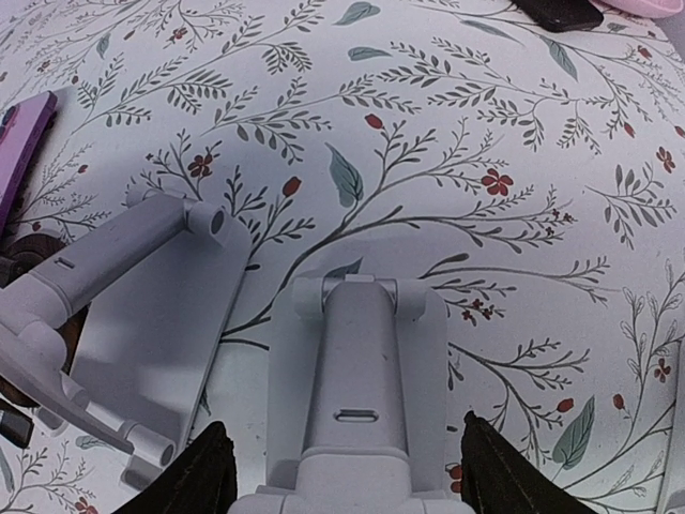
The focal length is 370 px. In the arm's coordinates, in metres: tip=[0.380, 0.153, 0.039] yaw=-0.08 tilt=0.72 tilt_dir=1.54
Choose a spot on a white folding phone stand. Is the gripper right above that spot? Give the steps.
White folding phone stand: at (161, 270)
Where the gripper would land: (348, 441)
Gap right in the picture ≈ -0.080 m
Gap up in the picture ≈ 0.059 m
Picture right, in the arm's axes = (cos(yaw), sin(yaw)) = (cos(-0.08), sin(-0.08)) = (0.997, -0.080)
Picture up, in the arm's axes = (-sin(yaw), cos(yaw)) = (0.080, 0.997)
Move = gap right × picture right + gap up × picture up = -0.080 × (0.997, -0.080) + 0.059 × (0.080, 0.997) = (-0.075, 0.065) m
Target = tip + move = (0.380, 0.153) + (-0.075, 0.065) = (0.305, 0.218) m
Distance to move = √((-0.075)² + 0.065²) = 0.099 m
Lined up (within 0.02 m)? 0.099 ≥ 0.02, so no
